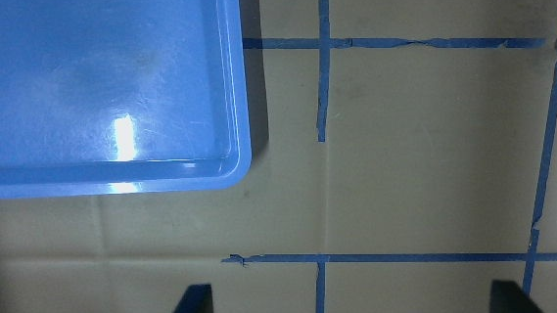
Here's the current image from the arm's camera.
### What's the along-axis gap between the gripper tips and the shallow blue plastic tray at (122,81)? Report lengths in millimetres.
307 millimetres in the pointing direction.

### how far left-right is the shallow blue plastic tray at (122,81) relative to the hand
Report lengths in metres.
Roughly 0.207 metres to the left for the shallow blue plastic tray at (122,81).

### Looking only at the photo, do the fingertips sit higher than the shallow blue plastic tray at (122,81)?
No.

